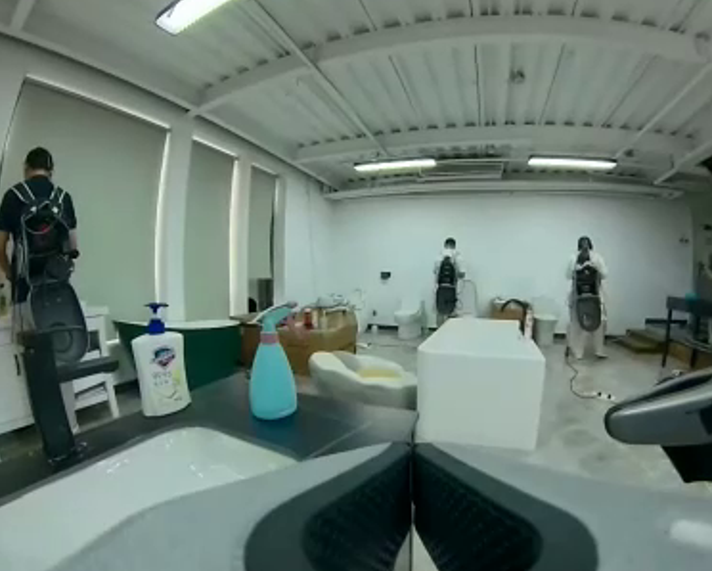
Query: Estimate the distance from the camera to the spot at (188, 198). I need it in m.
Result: About 3.08 m
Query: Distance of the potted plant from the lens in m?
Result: Not in view
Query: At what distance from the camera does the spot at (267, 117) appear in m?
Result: About 3.36 m
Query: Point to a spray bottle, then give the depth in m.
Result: (270, 378), 0.49 m
